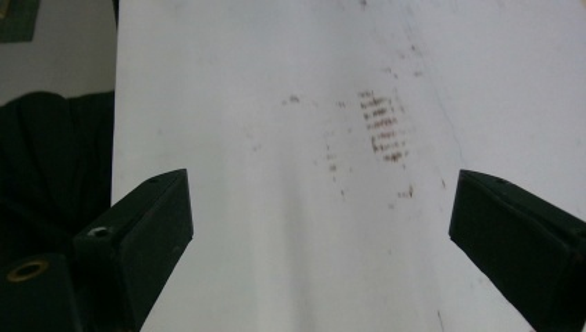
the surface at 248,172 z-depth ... 25.2 centimeters
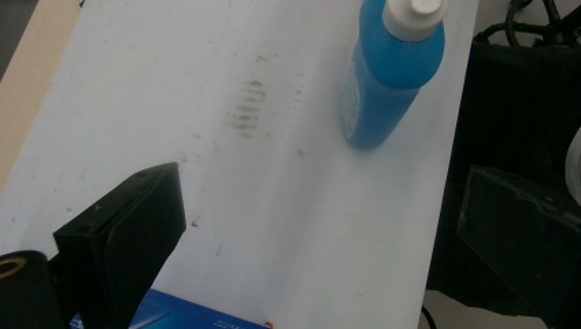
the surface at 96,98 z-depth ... 37.3 centimeters
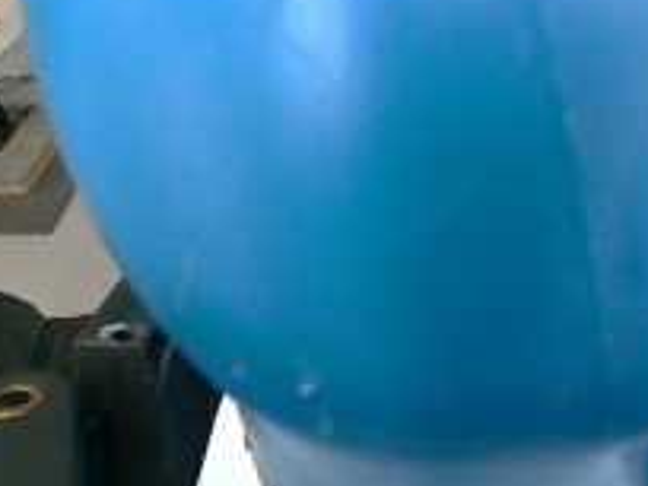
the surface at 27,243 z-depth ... 133.2 centimeters
